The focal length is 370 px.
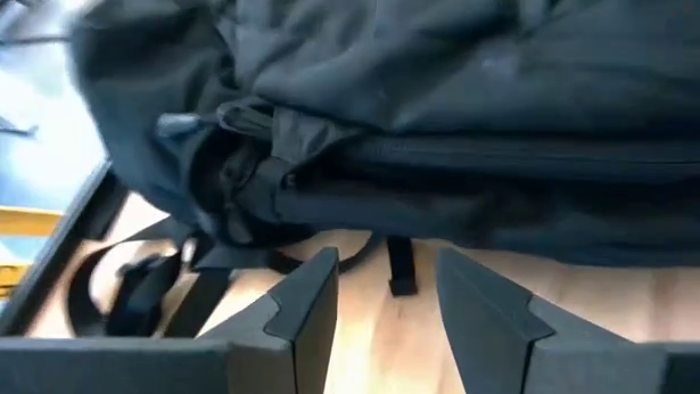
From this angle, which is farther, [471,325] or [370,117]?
[370,117]

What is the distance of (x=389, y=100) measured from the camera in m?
0.165

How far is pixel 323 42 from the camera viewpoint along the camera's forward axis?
0.632 feet

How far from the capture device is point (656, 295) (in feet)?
0.573

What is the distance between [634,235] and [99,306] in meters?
0.364

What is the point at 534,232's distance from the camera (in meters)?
0.163

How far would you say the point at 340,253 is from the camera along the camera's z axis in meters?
0.254

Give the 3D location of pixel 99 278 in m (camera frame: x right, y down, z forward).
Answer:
(-0.216, 0.070, 0.318)

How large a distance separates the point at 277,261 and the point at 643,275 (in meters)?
0.208

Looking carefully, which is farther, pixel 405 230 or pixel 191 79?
pixel 191 79

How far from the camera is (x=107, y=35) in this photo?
23.9cm

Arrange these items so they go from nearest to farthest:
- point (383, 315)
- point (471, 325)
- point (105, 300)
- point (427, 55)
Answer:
point (471, 325), point (427, 55), point (383, 315), point (105, 300)

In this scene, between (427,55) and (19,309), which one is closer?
(427,55)

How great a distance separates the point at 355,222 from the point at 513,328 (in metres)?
0.129

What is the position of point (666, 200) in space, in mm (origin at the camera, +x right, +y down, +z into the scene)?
(133, 2, 150)

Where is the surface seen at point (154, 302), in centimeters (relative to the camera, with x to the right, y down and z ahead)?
(-14.3, 7.7, 26.9)

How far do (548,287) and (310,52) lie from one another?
17.9cm

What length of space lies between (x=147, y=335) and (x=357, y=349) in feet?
0.531

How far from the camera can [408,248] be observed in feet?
0.766

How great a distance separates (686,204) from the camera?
0.147 meters

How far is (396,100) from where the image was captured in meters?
0.164

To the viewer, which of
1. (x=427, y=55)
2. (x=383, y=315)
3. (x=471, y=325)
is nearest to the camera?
(x=471, y=325)

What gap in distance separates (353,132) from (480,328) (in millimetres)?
116
